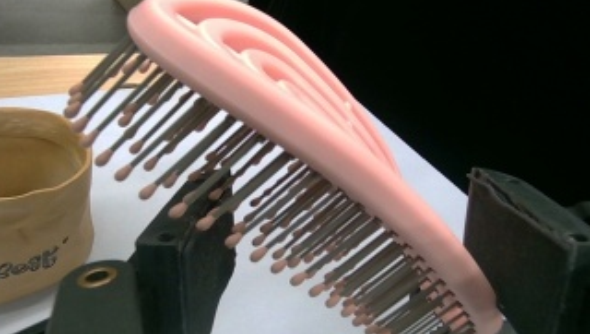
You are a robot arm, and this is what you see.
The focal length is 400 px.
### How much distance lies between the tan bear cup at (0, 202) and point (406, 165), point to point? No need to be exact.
0.37 m

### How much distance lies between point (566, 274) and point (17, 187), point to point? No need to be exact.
0.26 m

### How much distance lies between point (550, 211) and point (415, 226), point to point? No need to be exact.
0.03 m

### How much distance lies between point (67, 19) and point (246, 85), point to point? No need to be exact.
1.89 m

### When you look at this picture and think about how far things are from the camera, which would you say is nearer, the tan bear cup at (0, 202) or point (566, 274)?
point (566, 274)

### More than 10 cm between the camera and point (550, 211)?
no

